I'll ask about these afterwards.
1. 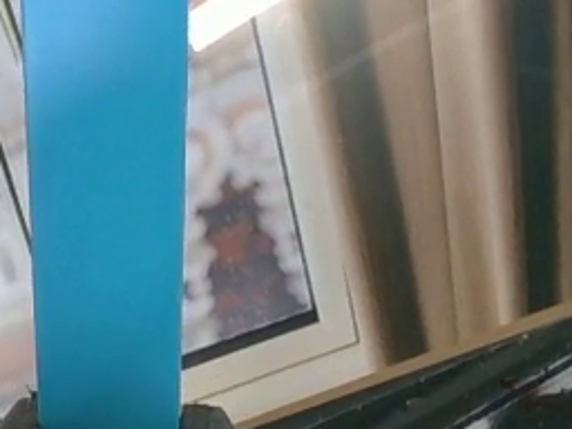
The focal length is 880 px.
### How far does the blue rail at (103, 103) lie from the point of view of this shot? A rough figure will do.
0.10m

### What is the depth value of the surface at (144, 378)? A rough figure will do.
0.12m

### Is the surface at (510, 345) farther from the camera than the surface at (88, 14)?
yes

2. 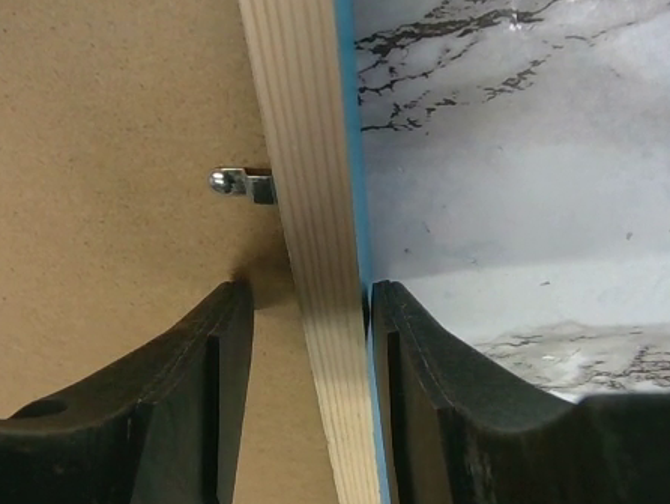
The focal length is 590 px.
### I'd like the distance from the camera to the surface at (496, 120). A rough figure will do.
0.12m

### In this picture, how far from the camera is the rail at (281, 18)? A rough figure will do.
0.10m

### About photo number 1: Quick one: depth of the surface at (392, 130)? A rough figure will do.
0.25m

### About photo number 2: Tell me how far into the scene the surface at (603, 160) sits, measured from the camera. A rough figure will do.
0.13m

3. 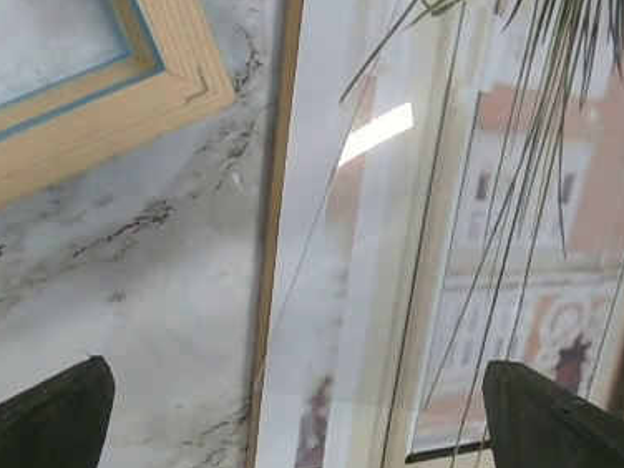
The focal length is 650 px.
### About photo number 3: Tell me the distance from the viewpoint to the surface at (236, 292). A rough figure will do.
0.21m

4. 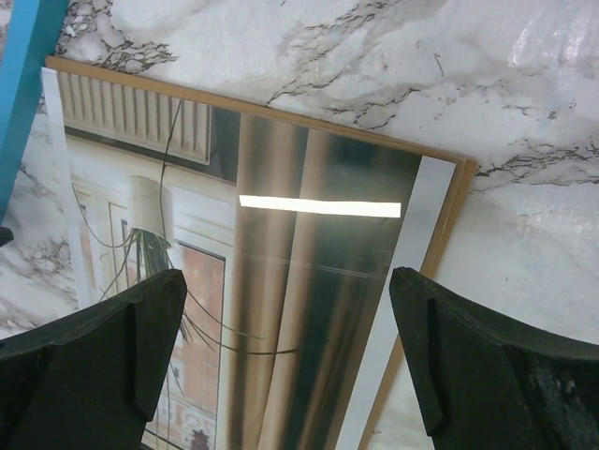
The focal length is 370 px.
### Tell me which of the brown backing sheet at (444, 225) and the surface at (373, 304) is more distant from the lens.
the surface at (373, 304)

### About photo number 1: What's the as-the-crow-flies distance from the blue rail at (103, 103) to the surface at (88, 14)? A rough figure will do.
0.01m

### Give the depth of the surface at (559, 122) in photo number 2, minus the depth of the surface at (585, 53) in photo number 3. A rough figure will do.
-0.12m

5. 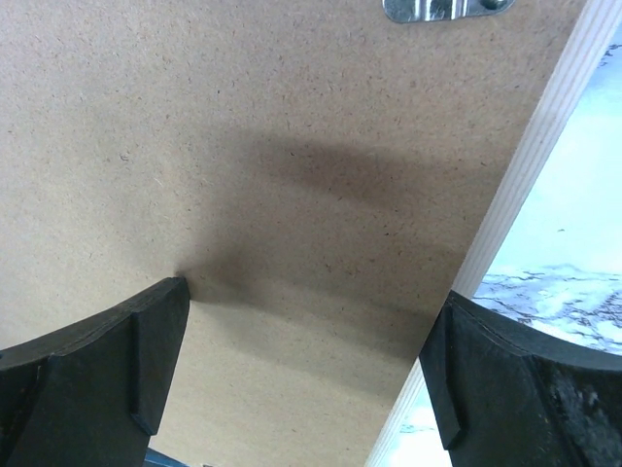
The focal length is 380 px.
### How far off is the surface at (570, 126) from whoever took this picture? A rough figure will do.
0.12m

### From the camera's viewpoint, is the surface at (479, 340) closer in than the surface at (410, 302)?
yes

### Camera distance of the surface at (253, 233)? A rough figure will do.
0.12m

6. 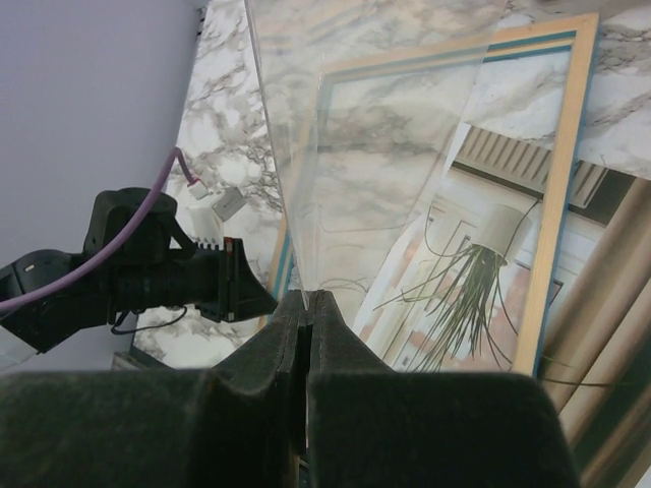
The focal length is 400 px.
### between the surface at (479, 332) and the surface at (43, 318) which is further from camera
the surface at (479, 332)

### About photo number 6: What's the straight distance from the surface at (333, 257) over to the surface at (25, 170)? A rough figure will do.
0.55m

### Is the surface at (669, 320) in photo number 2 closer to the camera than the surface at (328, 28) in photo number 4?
yes

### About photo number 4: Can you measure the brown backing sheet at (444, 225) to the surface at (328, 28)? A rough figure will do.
0.12m

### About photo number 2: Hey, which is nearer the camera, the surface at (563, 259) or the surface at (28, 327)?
the surface at (563, 259)

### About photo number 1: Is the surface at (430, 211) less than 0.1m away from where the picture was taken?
no

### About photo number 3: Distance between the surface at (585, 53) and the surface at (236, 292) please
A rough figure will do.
0.15m

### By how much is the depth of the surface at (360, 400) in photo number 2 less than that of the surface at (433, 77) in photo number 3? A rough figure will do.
0.04m

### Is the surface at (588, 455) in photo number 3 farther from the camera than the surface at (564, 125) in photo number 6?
no

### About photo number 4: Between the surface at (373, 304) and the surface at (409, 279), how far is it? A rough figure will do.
0.11m

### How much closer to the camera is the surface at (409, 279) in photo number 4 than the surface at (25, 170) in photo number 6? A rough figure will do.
0.53m

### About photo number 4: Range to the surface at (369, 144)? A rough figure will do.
0.20m

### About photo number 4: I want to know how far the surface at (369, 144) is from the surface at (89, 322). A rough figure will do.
0.16m

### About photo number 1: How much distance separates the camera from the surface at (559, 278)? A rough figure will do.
0.29m

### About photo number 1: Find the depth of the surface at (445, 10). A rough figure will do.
0.25m

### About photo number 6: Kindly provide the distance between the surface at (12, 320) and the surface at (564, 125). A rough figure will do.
0.51m

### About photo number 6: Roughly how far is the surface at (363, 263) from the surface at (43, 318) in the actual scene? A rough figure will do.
0.32m

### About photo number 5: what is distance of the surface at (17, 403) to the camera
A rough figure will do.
0.06m

